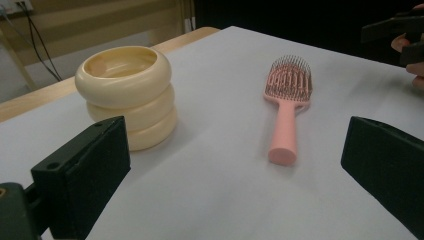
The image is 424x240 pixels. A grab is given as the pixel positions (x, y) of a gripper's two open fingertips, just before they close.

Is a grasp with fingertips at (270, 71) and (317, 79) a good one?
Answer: No

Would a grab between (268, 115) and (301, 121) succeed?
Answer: Yes

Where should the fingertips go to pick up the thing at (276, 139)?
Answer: [[267, 106], [316, 103]]

